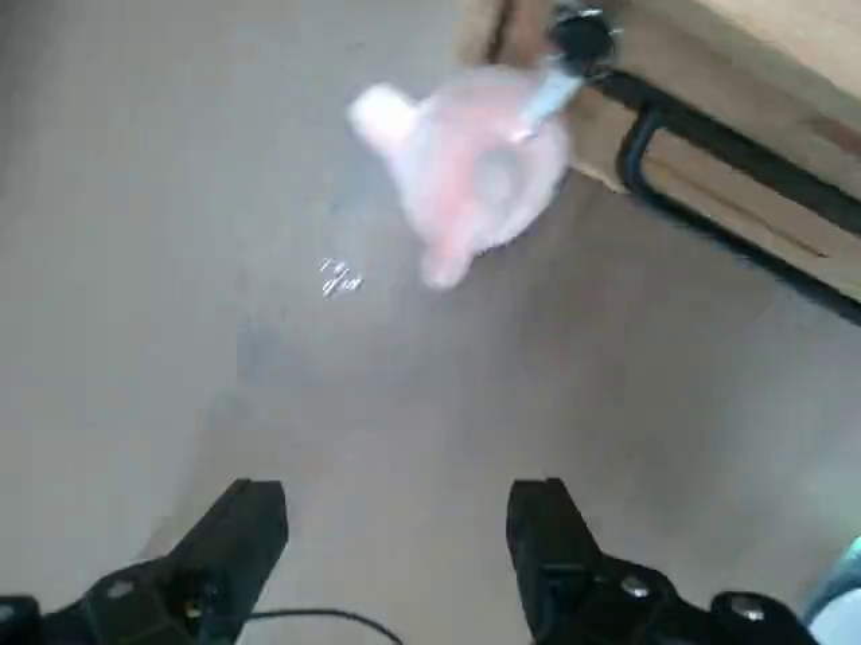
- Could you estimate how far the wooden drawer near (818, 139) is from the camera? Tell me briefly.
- The depth is 15.2 centimeters.
